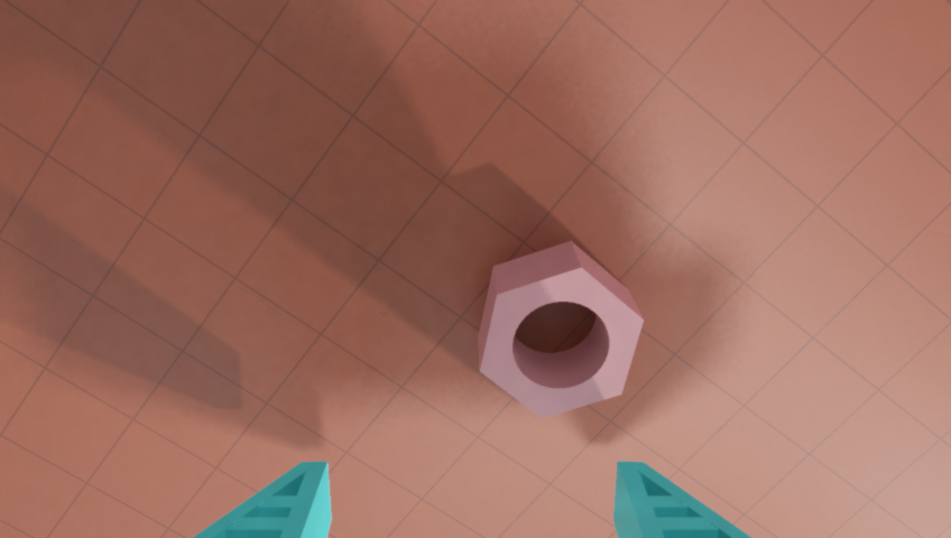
> Is the nut right of the gripper or left of it? Answer in JSON.
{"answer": "right"}
> Is the surface at x=110, y=168 right of the gripper or left of it? Answer in JSON.
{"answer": "left"}
> Is the surface at x=414, y=465 right of the gripper or left of it? Answer in JSON.
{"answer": "left"}
